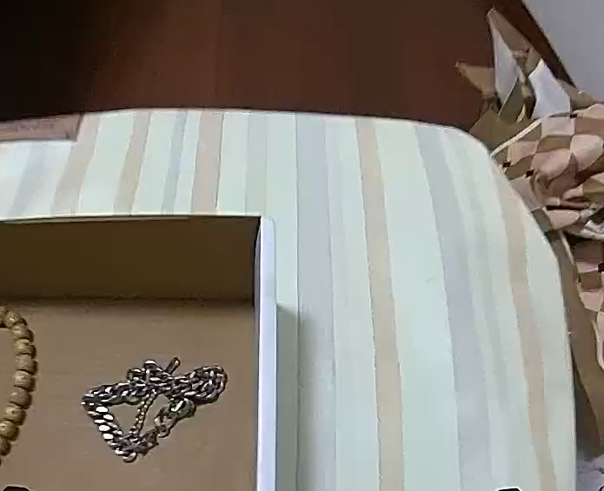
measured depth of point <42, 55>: 1051 mm
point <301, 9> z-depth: 1186 mm
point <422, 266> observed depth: 284 mm
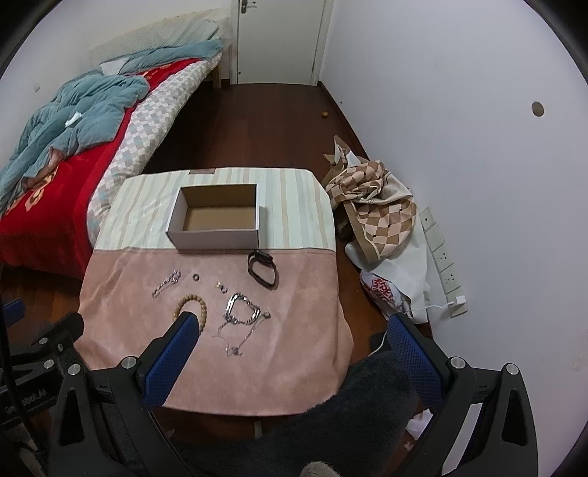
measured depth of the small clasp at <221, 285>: 411 mm
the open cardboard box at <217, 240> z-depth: 420 mm
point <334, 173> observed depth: 963 mm
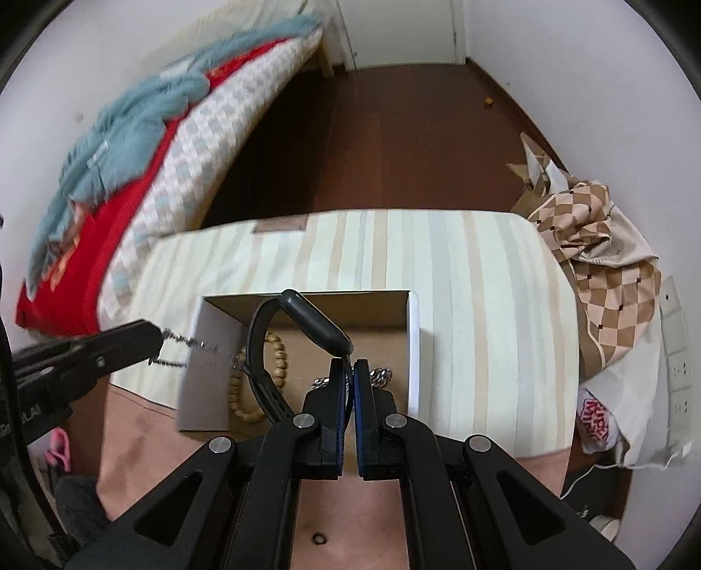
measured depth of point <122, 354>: 94 mm
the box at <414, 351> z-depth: 155 mm
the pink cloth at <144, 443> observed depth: 231 mm
